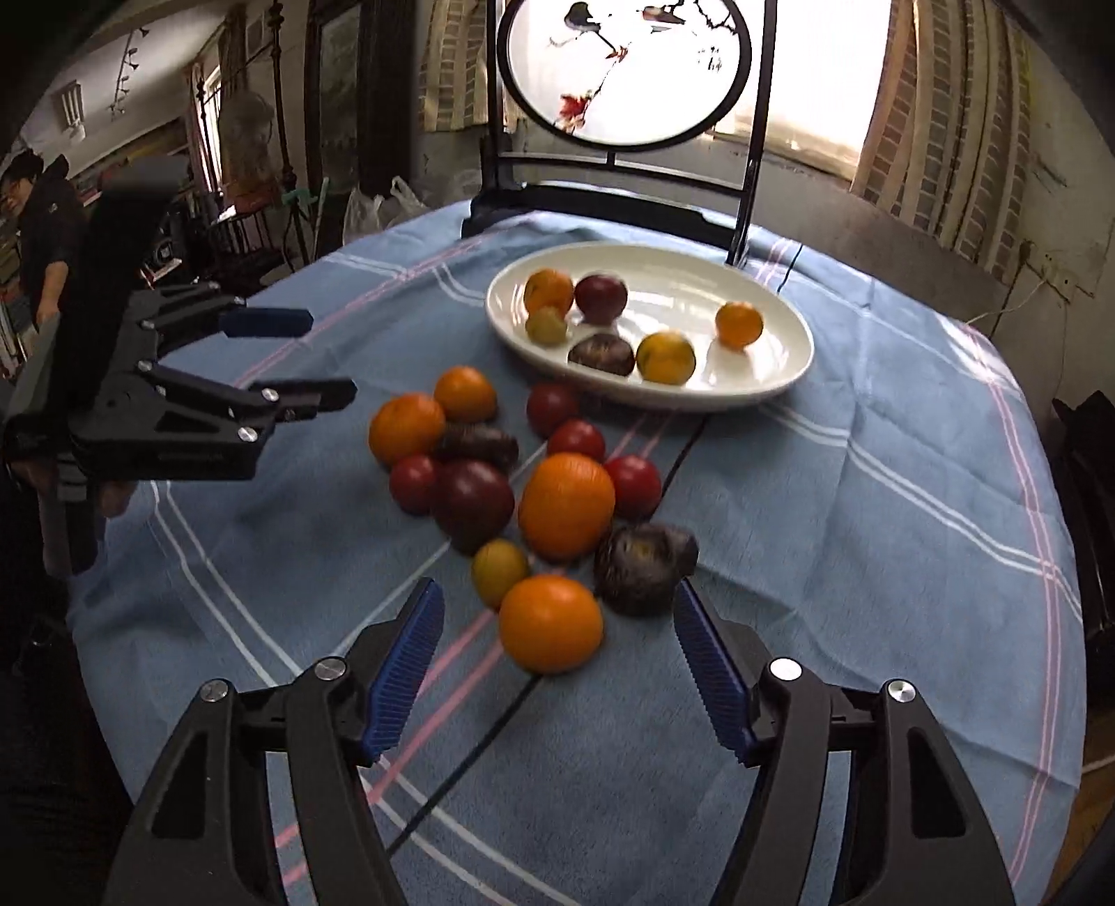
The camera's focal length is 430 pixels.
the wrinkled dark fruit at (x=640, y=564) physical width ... 3.8 cm
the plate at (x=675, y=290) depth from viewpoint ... 36.7 cm
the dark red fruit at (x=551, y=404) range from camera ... 23.4 cm
